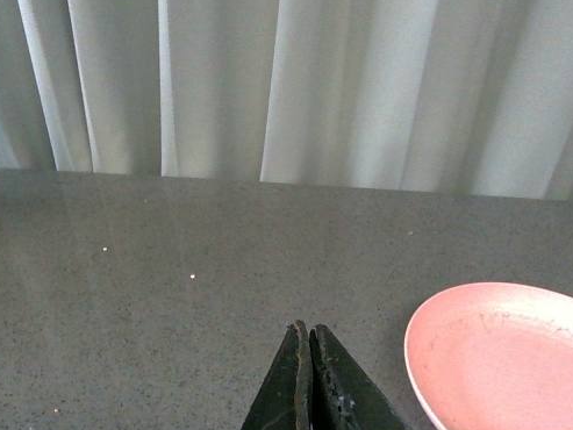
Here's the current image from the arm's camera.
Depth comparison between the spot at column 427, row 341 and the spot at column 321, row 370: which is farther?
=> the spot at column 427, row 341
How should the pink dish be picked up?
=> Grip it gently by the rim and keep it level.
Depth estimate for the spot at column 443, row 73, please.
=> about 24.1 inches
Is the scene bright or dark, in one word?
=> Bright
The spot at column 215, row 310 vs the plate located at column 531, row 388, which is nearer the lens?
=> the plate located at column 531, row 388
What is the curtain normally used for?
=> It is used to block light or hide what is behind it.
